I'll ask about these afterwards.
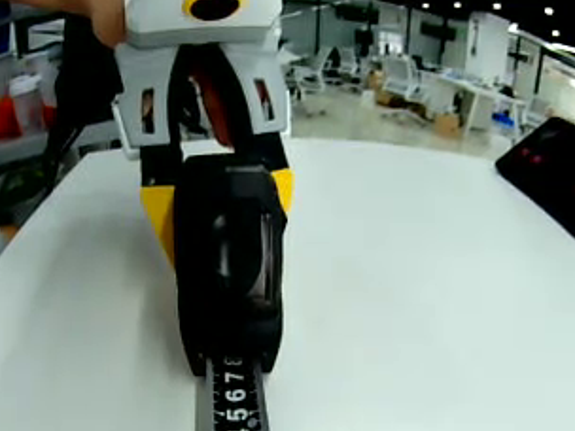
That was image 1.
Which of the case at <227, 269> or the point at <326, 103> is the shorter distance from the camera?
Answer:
the case at <227, 269>
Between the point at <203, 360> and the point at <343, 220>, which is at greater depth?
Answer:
the point at <343, 220>
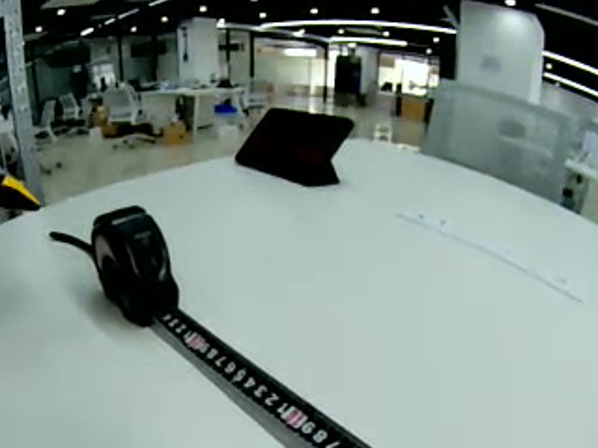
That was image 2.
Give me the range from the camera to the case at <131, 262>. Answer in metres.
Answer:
0.28 m
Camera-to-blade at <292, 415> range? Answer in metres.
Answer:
0.21 m
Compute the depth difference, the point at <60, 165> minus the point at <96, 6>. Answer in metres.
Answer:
-1.19 m
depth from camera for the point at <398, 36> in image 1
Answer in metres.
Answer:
5.21 m
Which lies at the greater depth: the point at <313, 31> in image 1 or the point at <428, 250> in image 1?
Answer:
the point at <313, 31> in image 1
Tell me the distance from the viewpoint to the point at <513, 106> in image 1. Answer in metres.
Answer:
4.17 m
